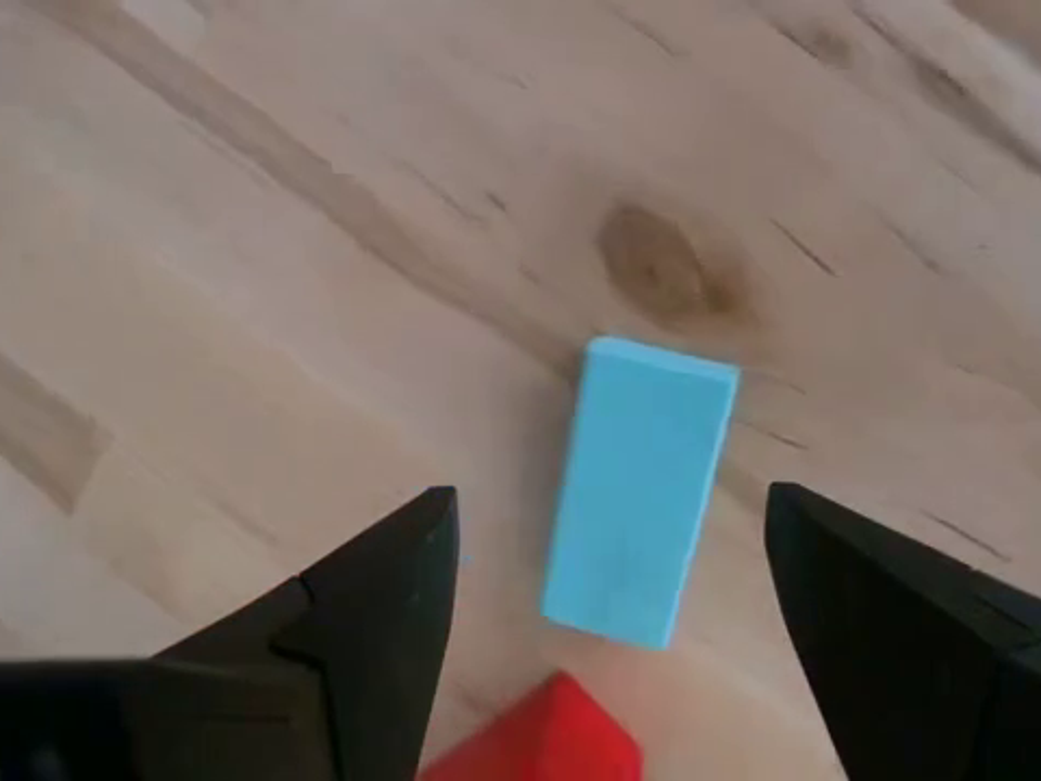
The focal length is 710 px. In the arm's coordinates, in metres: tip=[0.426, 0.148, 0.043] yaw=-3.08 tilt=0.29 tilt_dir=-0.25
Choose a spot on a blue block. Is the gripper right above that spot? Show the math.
Blue block: pixel (653, 413)
Where the gripper would land: (652, 444)
Offset right in the picture ≈ 0.000 m
Offset up in the picture ≈ 0.006 m
Picture right, in the arm's axes = (cos(yaw), sin(yaw)) = (cos(-3.08), sin(-3.08)) = (-0.998, -0.062)
Picture up, in the arm's axes = (-sin(yaw), cos(yaw)) = (0.062, -0.998)
Move = offset right × picture right + offset up × picture up = 0.000 × (-0.998, -0.062) + 0.006 × (0.062, -0.998) = (0.000, -0.006) m
Target = tip + move = (0.426, 0.148) + (0.000, -0.006) = (0.426, 0.142) m
Length of the move = √(0.000² + (-0.006)²) = 0.006 m
Lined up (within 0.02 m)? 0.006 < 0.02, so yes
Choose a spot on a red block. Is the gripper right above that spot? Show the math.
Red block: pixel (551, 740)
Where the gripper would land: (652, 444)
Offset right in the picture ≈ -0.017 m
Offset up in the picture ≈ -0.065 m
Picture right, in the arm's axes = (cos(yaw), sin(yaw)) = (cos(-3.08), sin(-3.08)) = (-0.998, -0.062)
Picture up, in the arm's axes = (-sin(yaw), cos(yaw)) = (0.062, -0.998)
Move = offset right × picture right + offset up × picture up = -0.017 × (-0.998, -0.062) + (-0.065) × (0.062, -0.998) = (0.013, 0.066) m
Target = tip + move = (0.426, 0.148) + (0.013, 0.066) = (0.439, 0.214) m
Length of the move = √(0.013² + 0.066²) = 0.067 m
Lined up (within 0.02 m)? 0.067 ≥ 0.02, so no
